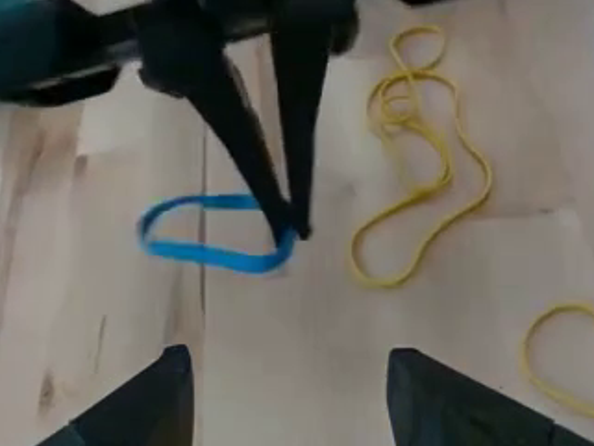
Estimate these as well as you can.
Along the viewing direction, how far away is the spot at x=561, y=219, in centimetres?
27.7 centimetres.
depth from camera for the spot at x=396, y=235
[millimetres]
291 millimetres.
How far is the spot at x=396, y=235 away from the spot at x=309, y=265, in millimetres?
43 millimetres.
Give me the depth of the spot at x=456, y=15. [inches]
14.2 inches.
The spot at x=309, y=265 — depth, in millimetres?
291 millimetres.
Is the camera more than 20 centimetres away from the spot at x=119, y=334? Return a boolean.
True
